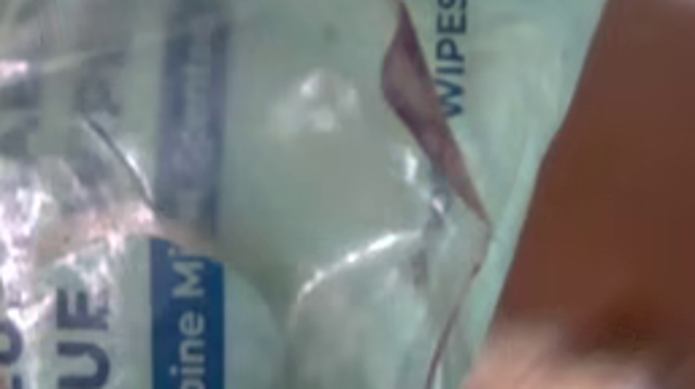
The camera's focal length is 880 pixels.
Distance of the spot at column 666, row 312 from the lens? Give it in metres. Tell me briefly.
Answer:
From the lens, the spot at column 666, row 312 is about 0.480 meters away.
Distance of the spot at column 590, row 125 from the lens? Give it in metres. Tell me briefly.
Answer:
From the lens, the spot at column 590, row 125 is about 0.485 meters away.
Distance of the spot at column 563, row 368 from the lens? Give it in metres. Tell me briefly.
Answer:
From the lens, the spot at column 563, row 368 is about 0.426 meters away.
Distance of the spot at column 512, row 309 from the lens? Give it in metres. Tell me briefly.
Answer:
From the lens, the spot at column 512, row 309 is about 0.447 meters away.
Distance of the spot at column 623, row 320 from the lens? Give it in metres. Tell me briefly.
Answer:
From the lens, the spot at column 623, row 320 is about 0.469 meters away.
